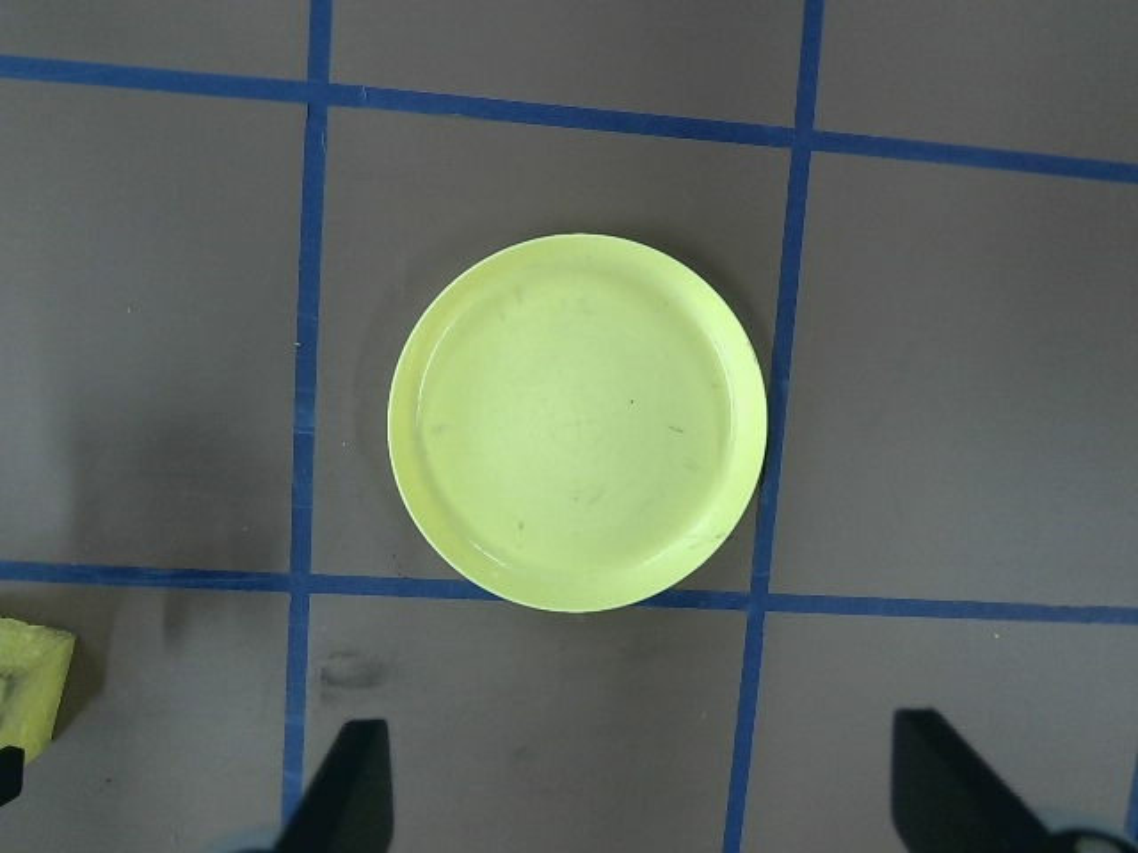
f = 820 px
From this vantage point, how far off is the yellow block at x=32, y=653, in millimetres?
About 382 mm
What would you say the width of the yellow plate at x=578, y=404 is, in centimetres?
About 19 cm
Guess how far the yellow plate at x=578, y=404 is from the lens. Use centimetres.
About 41 cm
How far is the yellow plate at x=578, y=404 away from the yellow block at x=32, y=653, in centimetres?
About 28 cm
